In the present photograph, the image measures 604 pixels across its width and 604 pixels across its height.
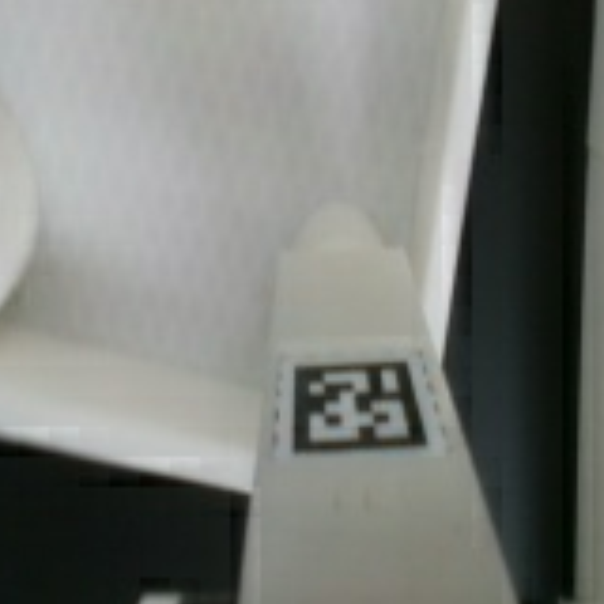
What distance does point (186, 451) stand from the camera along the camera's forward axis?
0.154 metres

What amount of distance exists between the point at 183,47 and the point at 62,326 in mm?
59

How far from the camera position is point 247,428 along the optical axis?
0.534 feet

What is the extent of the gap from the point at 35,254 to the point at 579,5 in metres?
0.156

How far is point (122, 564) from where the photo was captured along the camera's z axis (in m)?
0.190

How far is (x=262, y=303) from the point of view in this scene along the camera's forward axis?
17.4cm

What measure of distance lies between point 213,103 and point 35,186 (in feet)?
0.168

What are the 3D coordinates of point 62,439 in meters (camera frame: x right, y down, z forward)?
(-0.060, 0.020, 0.153)

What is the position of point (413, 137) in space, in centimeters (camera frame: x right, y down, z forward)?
(3.1, -2.6, 16.6)

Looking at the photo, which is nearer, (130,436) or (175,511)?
(130,436)

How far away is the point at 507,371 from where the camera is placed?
0.584 feet

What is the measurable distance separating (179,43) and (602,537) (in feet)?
0.464

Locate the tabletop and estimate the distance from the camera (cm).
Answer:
(126, 386), 16.6 cm

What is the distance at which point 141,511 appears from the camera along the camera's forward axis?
0.187 metres

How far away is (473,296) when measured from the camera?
17.4 centimetres

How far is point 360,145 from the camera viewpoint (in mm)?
166

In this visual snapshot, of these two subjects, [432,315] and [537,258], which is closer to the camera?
[432,315]

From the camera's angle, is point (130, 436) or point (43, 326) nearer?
point (130, 436)
